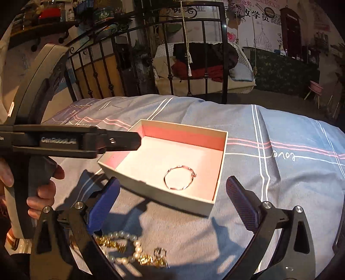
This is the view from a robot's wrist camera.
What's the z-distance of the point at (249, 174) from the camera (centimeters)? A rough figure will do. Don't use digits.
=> twenty-one centimetres
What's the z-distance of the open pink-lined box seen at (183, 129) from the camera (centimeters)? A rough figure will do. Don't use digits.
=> twenty-seven centimetres
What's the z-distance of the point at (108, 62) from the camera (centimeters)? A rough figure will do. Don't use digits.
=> seventy-four centimetres
